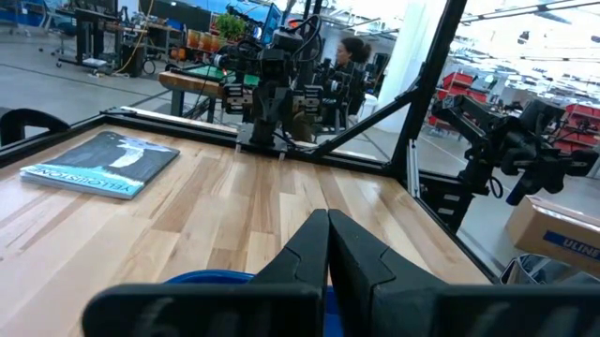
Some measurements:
Q: The spot at pixel (82, 151) is how far from the spot at pixel (106, 52) (inches)? No need to be exact.
A: 230 inches
Q: Let me know whether the spot at pixel (82, 151) is farther from the camera than 50 inches. Yes or no?
A: no
Q: Report the depth value at the spot at pixel (131, 69). Give it in inches. No need to be exact.
A: 207 inches
Q: Checking: how far is the spot at pixel (106, 52) from my camera right now (inches)? No need to be exact.
A: 202 inches
Q: Is the spot at pixel (280, 140) more remote from the camera than the spot at pixel (357, 230)? Yes or no?
A: yes
Q: The spot at pixel (231, 42) vs the spot at pixel (401, 206), which is nearer the lens?
A: the spot at pixel (401, 206)
Q: Give me the direct distance from the spot at pixel (401, 206) to the spot at pixel (280, 140). Give it in inches. No need to be exact.
A: 14 inches
Q: Distance of the spot at pixel (231, 42) relative to the spot at pixel (357, 230) (inches)? No need to be exact.
A: 83 inches
